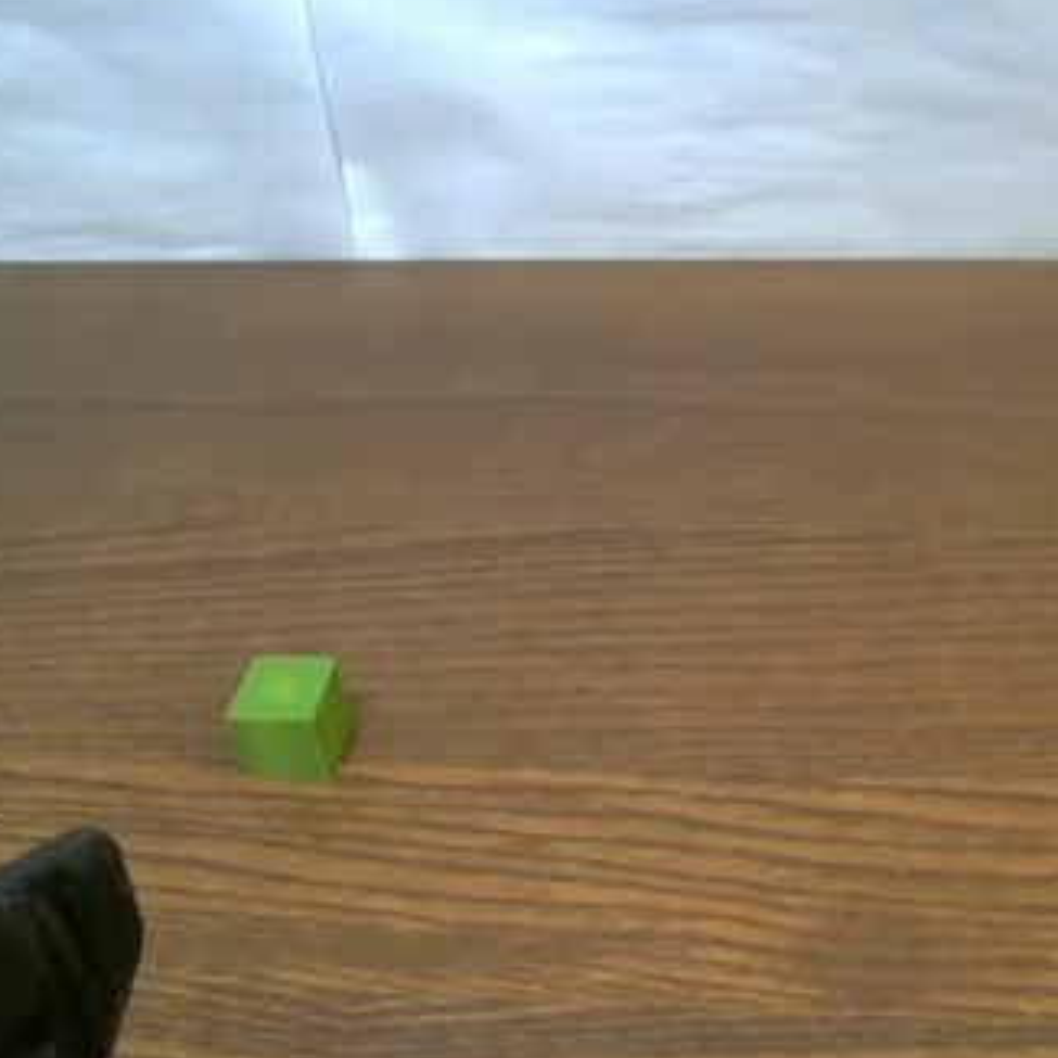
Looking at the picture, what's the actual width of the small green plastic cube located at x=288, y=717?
~35 millimetres
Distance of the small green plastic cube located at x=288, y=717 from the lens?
~314 millimetres
